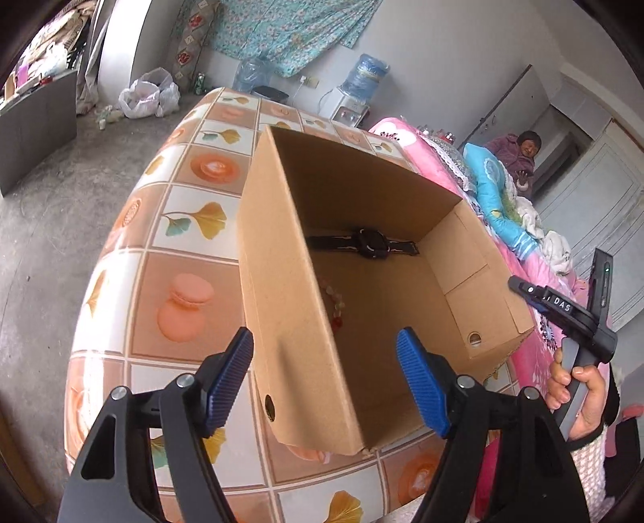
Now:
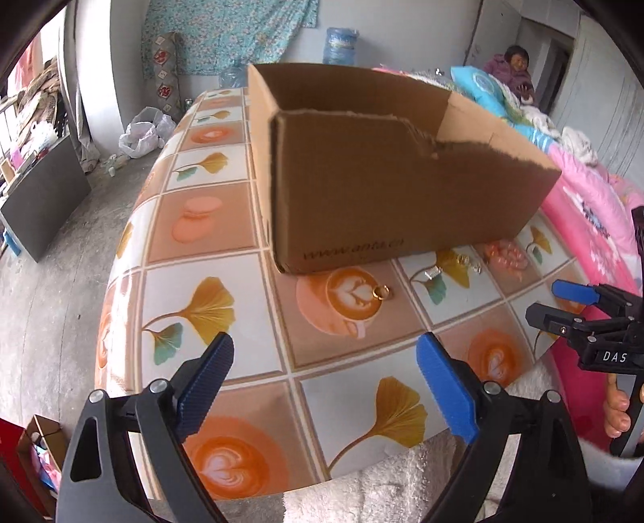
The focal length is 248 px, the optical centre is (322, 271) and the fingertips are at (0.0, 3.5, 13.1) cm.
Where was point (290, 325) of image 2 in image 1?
[273, 451]
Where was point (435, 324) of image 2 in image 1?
[382, 453]
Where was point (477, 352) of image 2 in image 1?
[409, 473]
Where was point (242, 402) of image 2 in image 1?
[233, 504]
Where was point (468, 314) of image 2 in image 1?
[408, 443]
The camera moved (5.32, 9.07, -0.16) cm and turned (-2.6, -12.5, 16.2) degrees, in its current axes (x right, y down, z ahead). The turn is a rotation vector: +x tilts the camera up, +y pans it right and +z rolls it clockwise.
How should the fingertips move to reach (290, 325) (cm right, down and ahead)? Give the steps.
In image 1: (273, 451)
Lens distortion: too large to triangulate
Depth ≈ 15.2 cm
Right of the camera = (x − centre x) × depth / focal length = (290 − 322) × 15.2 / 248 = -2.0 cm
Down from the camera = (y − centre y) × depth / focal length = (325 − 271) × 15.2 / 248 = 3.3 cm
Offset = (right, down, depth) − fingertips = (-2.0, 3.3, 15.2) − (0.0, 3.5, 13.1) = (-2.0, -0.2, 2.1) cm
Would the fingertips close on that exact spot? no
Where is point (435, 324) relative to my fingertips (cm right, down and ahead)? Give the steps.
In image 1: (382, 453)
Lens distortion: too large to triangulate
Depth ≈ 16.4 cm
Right of the camera ≈ 8.2 cm
Down from the camera ≈ 3.9 cm
Offset = (right, down, depth) − fingertips = (8.2, 3.9, 16.4) − (0.0, 3.5, 13.1) = (8.2, 0.4, 3.3) cm
Would the fingertips close on that exact spot? no
